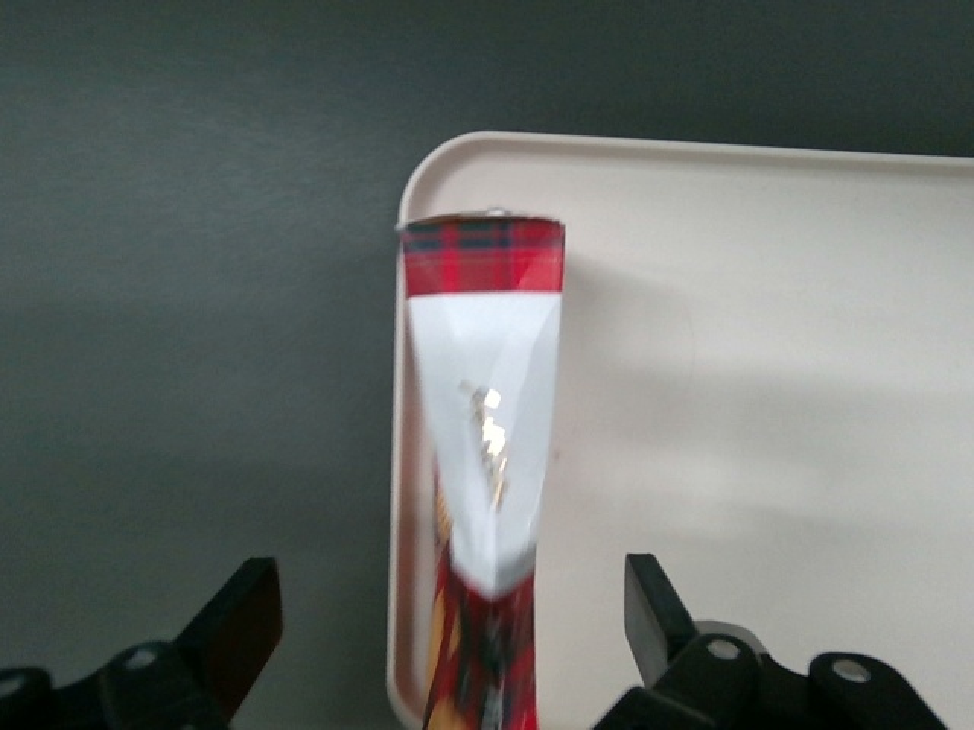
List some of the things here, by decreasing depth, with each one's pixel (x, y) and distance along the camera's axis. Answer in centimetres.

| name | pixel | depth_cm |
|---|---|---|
| white plastic tray | [766, 384] | 24.6 |
| red plaid snack package | [484, 292] | 13.9 |

